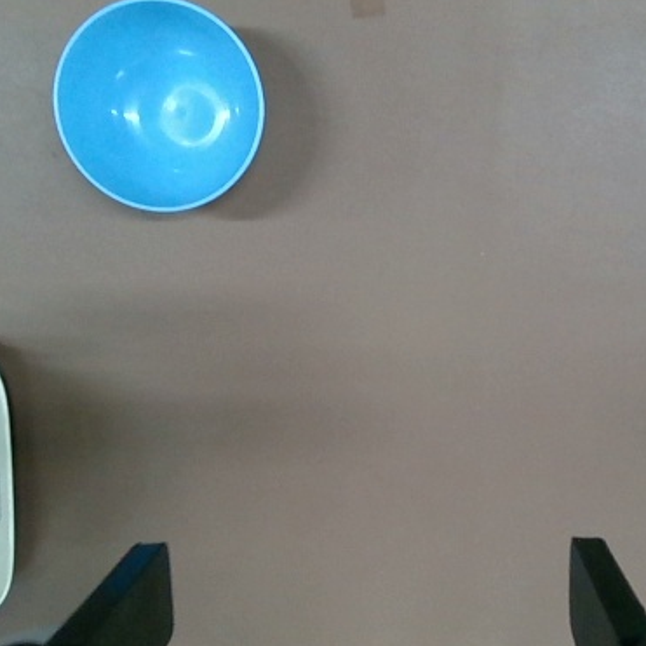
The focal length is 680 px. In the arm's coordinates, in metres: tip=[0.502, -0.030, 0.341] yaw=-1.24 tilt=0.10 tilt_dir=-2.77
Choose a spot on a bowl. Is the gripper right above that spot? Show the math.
Bowl: pixel (157, 98)
Going straight down, the gripper lands at: (400, 295)
Gap right in the picture: about -0.167 m
Gap up in the picture: about 0.146 m
Picture right, in the arm's axes = (cos(yaw), sin(yaw)) = (cos(-1.24), sin(-1.24)) = (0.325, -0.946)
Picture up, in the arm's axes = (-sin(yaw), cos(yaw)) = (0.946, 0.325)
Move = gap right * picture right + gap up * picture up = -0.167 * (0.325, -0.946) + 0.146 * (0.946, 0.325) = (0.084, 0.205) m
Target = tip + move = (0.502, -0.030) + (0.084, 0.205) = (0.586, 0.175) m
Length of the move = sqrt(0.084^2 + 0.205^2) = 0.222 m
Lined up (within 0.02 m)? 0.222 >= 0.02, so no
